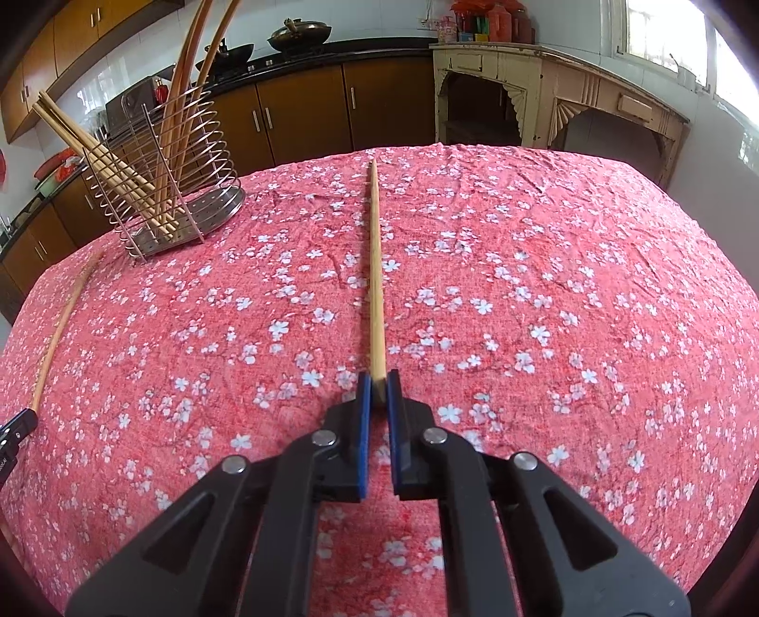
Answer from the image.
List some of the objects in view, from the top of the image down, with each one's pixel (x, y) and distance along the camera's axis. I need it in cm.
1. wooden kitchen cabinet: [390, 100], 103.9 cm
2. wooden kitchen cabinet: [305, 113], 101.7 cm
3. wooden kitchen cabinet: [240, 116], 94.4 cm

